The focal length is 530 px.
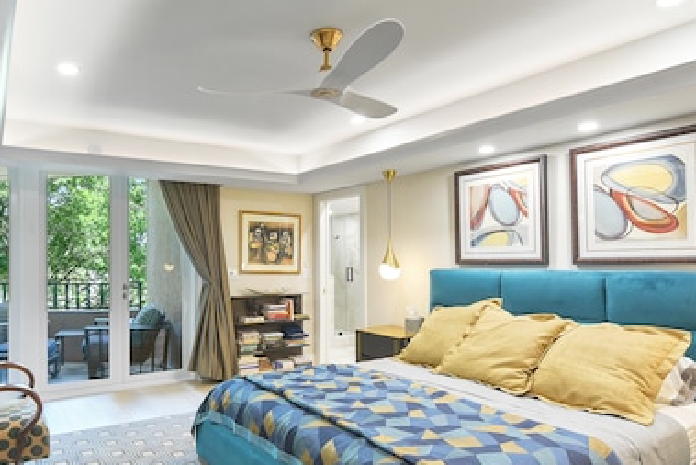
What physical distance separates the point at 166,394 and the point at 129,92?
290 centimetres

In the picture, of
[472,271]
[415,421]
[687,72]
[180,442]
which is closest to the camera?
[415,421]

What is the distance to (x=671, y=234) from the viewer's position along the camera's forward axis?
3.44 metres

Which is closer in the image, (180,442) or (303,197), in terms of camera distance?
(180,442)

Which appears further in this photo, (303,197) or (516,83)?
(303,197)

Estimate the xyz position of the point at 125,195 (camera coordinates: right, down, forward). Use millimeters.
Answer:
(-2240, -366, 5049)

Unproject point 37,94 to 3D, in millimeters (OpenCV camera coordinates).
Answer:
(-2133, -944, 3418)

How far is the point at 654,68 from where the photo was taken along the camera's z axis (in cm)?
305

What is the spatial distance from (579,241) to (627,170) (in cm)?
54

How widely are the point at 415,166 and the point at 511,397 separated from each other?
89.9 inches

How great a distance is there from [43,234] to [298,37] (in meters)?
3.31

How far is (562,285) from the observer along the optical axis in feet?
12.5

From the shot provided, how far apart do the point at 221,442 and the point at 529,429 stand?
164 centimetres

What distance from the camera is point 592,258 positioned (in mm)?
3775

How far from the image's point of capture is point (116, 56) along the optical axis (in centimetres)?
291

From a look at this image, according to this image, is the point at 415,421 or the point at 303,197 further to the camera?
the point at 303,197

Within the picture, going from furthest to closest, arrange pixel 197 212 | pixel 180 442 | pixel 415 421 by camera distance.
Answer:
1. pixel 197 212
2. pixel 180 442
3. pixel 415 421

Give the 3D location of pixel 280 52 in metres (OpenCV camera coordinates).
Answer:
(-0.39, -0.98, 2.95)

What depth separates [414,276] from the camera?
197 inches

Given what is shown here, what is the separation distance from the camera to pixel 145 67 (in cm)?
308

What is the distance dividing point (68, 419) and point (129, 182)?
7.73 feet

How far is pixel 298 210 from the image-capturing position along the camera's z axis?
6261 millimetres

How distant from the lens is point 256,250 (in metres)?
5.87
